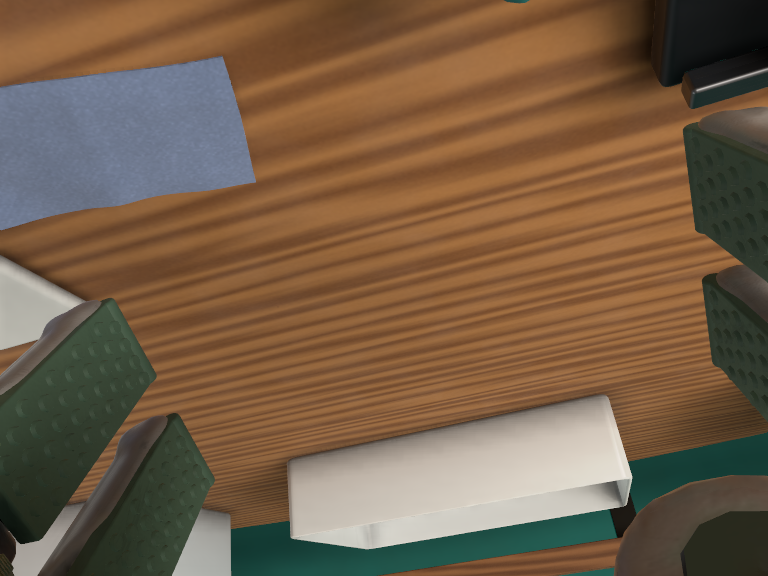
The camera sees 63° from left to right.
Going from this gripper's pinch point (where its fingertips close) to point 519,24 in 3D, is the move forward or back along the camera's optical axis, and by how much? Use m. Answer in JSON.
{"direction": "forward", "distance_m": 0.121}

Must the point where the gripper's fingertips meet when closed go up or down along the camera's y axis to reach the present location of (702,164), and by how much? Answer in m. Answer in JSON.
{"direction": "up", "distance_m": 0.029}

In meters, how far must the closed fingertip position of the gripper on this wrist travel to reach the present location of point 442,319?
0.370

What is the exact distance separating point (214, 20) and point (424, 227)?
17.8cm

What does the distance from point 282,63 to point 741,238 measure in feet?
0.654

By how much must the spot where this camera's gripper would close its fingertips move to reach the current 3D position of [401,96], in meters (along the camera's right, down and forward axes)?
(0.002, -0.093, 0.148)

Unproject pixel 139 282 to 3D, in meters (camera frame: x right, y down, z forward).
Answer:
(-0.151, -0.003, 0.388)

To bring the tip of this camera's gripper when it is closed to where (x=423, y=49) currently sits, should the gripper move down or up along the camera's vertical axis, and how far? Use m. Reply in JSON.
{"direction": "up", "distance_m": 0.105}

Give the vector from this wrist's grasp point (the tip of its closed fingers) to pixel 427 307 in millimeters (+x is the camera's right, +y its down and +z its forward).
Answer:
(27, 6, 344)

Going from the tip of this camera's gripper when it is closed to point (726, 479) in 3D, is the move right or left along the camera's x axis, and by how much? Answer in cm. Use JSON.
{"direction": "right", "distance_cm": 1.6}

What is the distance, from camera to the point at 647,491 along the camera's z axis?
1.707m

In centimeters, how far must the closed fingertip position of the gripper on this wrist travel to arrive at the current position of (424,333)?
39.0

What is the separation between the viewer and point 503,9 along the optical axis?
24.2 cm

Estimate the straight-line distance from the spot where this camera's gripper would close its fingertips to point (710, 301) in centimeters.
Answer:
5.7

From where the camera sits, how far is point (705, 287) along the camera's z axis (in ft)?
0.392

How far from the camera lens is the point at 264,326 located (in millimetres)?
466

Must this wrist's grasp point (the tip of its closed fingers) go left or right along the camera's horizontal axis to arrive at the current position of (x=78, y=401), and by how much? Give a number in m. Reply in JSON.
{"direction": "left", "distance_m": 0.060}

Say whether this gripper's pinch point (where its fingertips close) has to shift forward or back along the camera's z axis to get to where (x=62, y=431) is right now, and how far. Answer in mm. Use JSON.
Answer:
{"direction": "back", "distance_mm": 23}

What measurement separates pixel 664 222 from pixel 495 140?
0.159 m

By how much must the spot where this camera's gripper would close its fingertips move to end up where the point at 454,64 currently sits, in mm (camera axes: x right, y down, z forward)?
(24, -102, 135)
